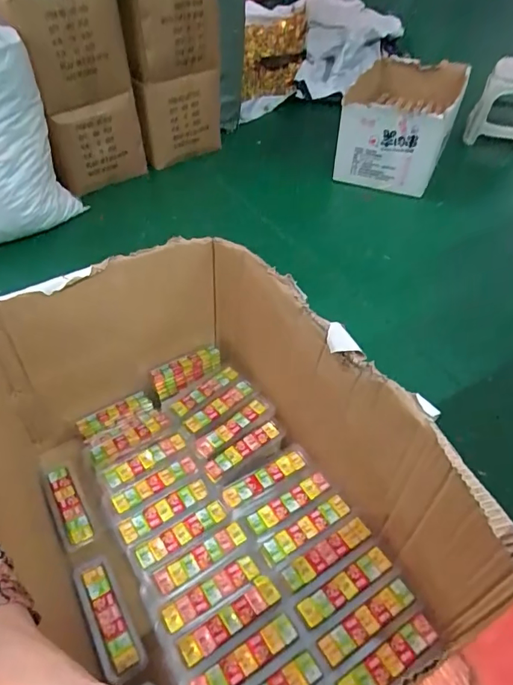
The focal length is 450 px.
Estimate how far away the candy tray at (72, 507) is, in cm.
63.4
